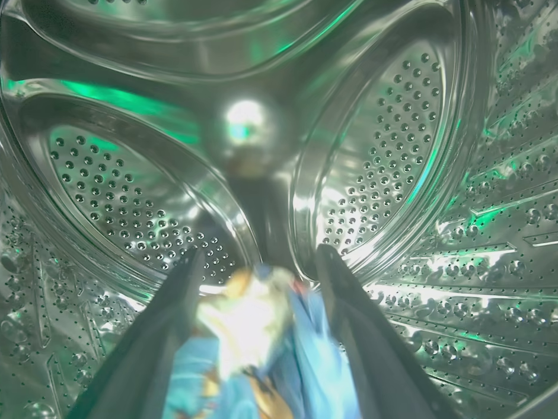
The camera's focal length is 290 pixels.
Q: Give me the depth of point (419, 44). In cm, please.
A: 31.1 cm
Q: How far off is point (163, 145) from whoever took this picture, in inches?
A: 12.6 in
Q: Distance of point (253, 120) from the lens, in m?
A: 0.320 m
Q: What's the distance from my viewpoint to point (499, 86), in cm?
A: 28.9 cm
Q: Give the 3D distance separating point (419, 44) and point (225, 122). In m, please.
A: 0.222 m
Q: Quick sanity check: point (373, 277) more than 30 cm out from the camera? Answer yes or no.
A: yes
